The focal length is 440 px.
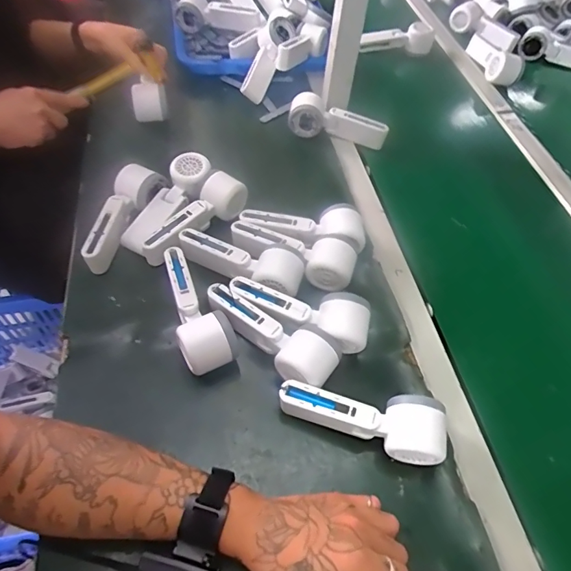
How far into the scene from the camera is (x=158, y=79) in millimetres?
719

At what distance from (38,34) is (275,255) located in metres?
0.609

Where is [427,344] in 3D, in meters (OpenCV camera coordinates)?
(0.173, 0.072, 0.544)

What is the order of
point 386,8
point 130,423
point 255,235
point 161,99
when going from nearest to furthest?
point 130,423, point 255,235, point 161,99, point 386,8

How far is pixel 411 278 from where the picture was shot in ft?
2.022

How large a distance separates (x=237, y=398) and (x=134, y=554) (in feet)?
0.569

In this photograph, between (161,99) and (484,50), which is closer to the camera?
(161,99)

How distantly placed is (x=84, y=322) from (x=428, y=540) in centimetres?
43.6

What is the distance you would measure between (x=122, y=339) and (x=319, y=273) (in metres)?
0.251

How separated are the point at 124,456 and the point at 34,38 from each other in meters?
0.762

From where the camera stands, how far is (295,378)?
467 mm

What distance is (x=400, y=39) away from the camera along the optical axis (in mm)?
970

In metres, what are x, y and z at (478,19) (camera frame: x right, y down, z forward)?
(0.443, -0.611, 1.020)

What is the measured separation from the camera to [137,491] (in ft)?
1.225

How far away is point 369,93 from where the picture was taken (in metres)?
1.003

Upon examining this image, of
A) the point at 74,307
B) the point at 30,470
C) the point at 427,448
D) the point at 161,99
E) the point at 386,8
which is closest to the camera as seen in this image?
the point at 30,470

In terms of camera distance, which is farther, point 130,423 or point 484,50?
point 484,50

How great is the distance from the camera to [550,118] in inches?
43.39

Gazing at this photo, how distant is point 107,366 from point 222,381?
0.126 m

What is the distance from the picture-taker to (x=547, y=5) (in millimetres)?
1044

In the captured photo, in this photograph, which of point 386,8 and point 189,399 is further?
point 386,8

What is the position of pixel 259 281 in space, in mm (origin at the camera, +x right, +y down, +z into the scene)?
(-32, -4, 536)

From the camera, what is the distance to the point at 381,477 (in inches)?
17.69
